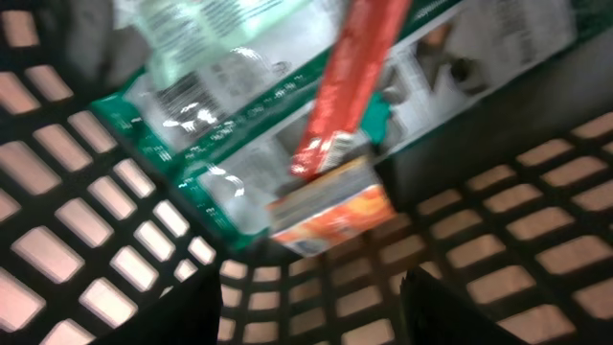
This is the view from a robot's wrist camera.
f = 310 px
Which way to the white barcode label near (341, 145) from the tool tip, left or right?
right

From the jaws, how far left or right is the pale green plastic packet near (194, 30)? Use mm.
left: 59

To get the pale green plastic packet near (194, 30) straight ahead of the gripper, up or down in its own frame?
up

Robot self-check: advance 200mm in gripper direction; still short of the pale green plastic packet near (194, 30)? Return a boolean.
false

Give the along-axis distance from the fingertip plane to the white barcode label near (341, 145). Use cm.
11.5

